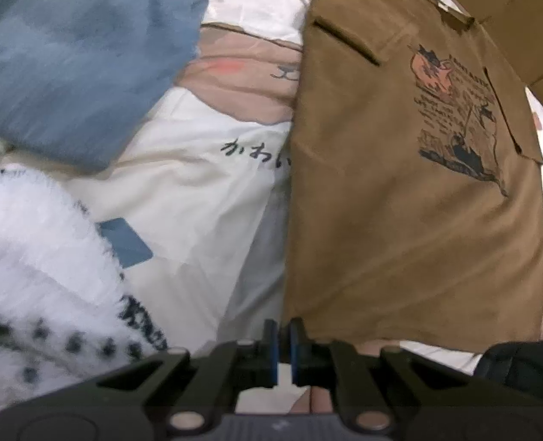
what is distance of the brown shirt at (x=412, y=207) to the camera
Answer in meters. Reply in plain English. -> About 0.327 metres.
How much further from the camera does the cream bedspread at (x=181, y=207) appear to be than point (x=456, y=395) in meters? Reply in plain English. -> That's about 0.211 metres.
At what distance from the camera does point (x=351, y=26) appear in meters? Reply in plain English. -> The depth is 0.361 metres.
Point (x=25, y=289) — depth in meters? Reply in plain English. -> Somewhere near 0.102 metres.
